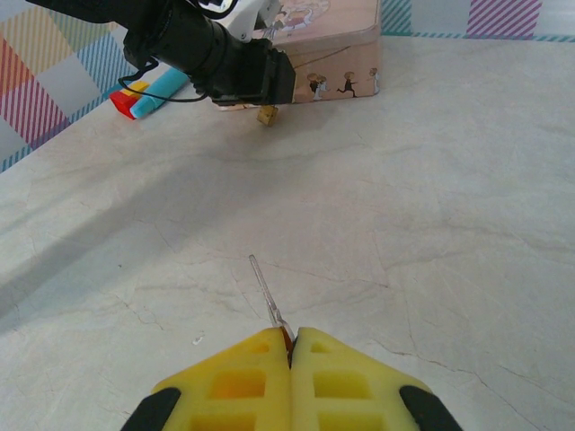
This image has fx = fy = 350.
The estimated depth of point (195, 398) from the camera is 2.4 in.
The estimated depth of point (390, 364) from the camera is 9.6 in.
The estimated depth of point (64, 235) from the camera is 16.7 in.
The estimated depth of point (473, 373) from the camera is 9.0 in.
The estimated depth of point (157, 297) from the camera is 13.0 in.
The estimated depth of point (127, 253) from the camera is 14.9 in.
